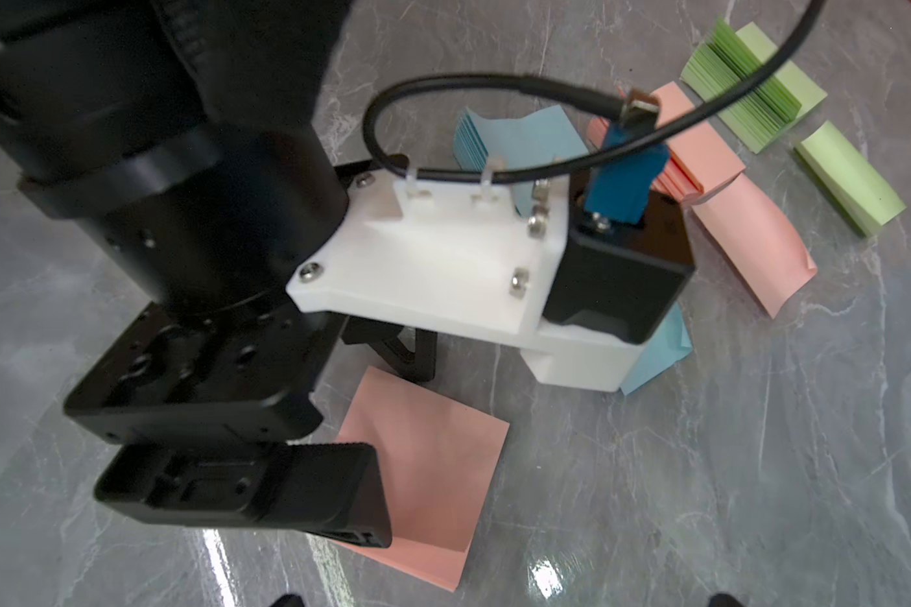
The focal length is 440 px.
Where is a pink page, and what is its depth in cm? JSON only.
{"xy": [742, 217], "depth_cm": 28.1}
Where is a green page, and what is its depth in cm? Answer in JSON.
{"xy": [850, 176], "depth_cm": 28.7}
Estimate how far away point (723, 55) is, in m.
0.297
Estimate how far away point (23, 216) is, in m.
0.228
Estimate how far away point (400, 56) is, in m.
0.287
